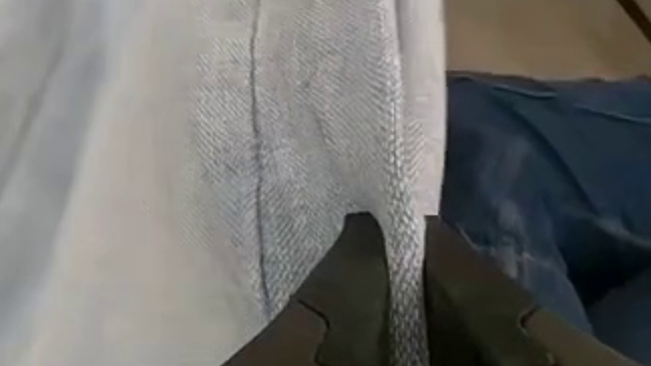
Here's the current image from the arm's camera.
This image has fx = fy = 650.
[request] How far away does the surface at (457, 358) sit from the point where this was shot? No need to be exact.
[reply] I'd say 3 inches.
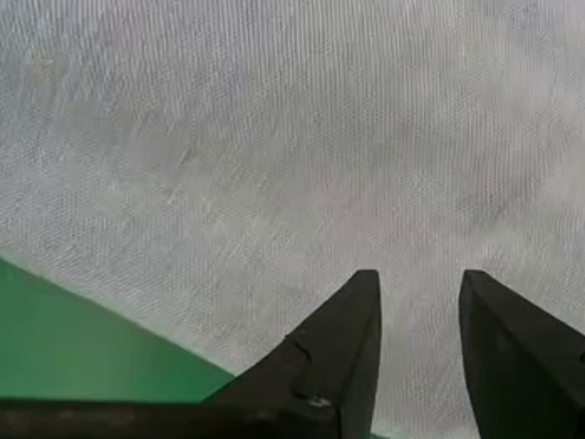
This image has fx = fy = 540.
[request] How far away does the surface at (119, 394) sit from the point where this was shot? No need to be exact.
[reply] I'd say 7 inches.
